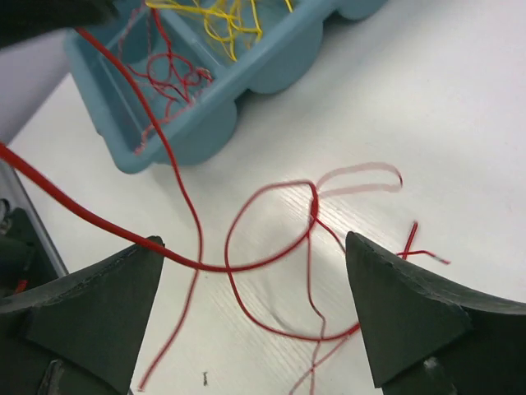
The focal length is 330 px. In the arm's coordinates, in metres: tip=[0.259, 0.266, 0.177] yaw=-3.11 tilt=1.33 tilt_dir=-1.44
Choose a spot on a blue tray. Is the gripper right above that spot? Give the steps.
Blue tray: at (274, 63)
Where the gripper would land: (328, 291)
Gap right in the picture ≈ -0.016 m
Gap up in the picture ≈ 0.200 m
Picture right, in the arm's axes = (cos(yaw), sin(yaw)) = (cos(-3.11), sin(-3.11)) = (-1.000, -0.032)
Picture up, in the arm's axes = (-sin(yaw), cos(yaw)) = (0.032, -1.000)
Move = gap right * picture right + gap up * picture up = -0.016 * (-1.000, -0.032) + 0.200 * (0.032, -1.000) = (0.022, -0.199) m
Goal = tip + move = (0.259, 0.266) + (0.022, -0.199) = (0.281, 0.067) m
Distance to move = sqrt(0.022^2 + (-0.199)^2) = 0.200 m
Lined up (within 0.02 m)? 0.200 >= 0.02, so no
